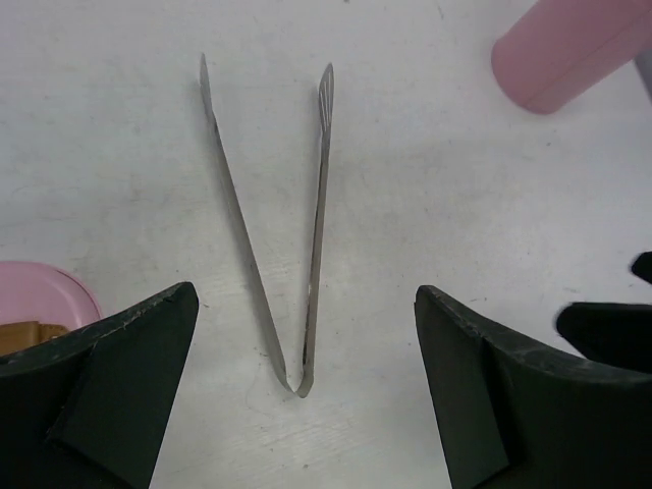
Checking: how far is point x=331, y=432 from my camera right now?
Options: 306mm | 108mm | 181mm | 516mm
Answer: 306mm
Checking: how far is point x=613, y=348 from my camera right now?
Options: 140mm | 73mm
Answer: 140mm
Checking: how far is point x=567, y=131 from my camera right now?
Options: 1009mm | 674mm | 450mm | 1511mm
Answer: 450mm
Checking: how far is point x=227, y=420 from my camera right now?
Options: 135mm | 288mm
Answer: 288mm
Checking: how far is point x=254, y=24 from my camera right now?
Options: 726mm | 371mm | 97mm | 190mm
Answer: 371mm
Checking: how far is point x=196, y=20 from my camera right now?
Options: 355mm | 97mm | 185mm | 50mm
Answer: 355mm
